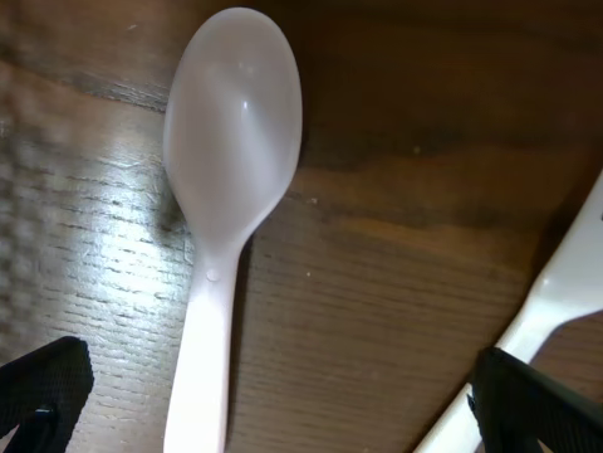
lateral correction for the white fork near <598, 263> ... 8.8 cm right.
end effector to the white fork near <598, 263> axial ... 2.5 cm.
